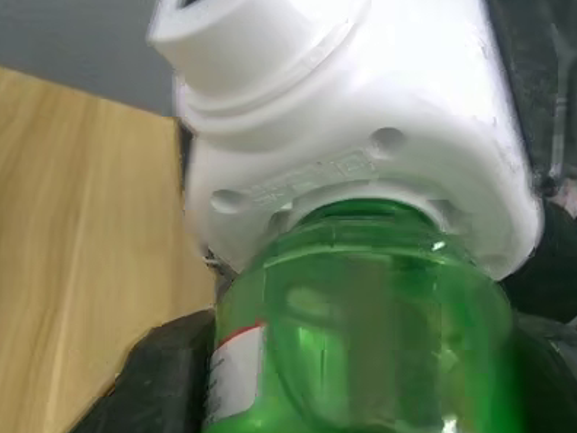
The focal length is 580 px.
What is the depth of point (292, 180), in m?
0.083
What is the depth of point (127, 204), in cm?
44.5
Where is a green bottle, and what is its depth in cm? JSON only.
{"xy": [364, 385], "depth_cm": 6.5}
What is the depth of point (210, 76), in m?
0.073
